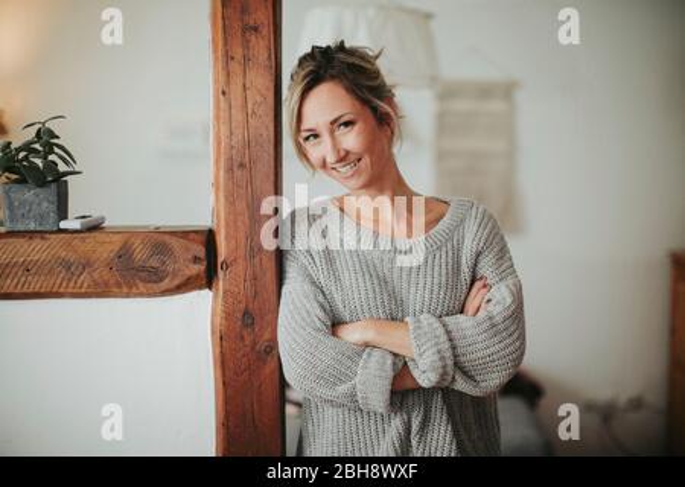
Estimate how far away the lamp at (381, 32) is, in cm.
156.8
